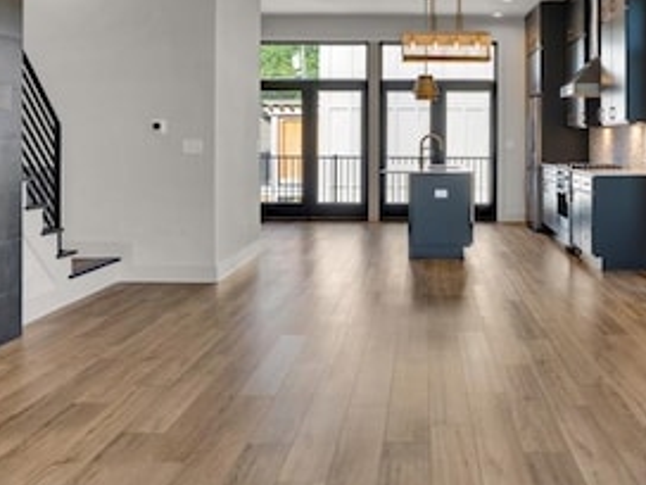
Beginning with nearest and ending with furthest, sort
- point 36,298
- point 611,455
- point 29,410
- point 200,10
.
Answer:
point 611,455, point 29,410, point 36,298, point 200,10

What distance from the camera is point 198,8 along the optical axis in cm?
726

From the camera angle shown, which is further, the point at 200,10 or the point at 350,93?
the point at 350,93

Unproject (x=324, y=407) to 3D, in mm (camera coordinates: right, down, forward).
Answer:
(20, 722, 3794)

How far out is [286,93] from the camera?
1262 centimetres

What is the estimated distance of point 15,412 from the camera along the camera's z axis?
3.91 metres

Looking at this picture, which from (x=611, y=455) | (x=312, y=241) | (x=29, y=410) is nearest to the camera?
(x=611, y=455)

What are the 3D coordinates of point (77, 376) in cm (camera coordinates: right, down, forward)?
(-121, 66, 446)

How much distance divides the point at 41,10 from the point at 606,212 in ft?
17.7

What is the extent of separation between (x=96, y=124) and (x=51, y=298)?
190 centimetres

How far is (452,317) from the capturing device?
568cm

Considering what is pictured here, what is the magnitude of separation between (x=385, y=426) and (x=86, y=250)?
4.75 meters

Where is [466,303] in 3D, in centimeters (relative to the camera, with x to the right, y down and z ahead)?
(108, 45, 620)

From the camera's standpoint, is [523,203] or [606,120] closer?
[606,120]

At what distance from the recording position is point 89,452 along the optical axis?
3356 mm

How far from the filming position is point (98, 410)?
12.8ft

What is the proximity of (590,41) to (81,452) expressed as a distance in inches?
298

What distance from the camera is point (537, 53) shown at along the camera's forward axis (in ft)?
35.9

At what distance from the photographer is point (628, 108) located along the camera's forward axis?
7.50m

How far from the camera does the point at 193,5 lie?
7270 mm

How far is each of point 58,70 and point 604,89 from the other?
5.29m

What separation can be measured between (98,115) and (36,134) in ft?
1.80

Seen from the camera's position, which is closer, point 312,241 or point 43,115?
point 43,115
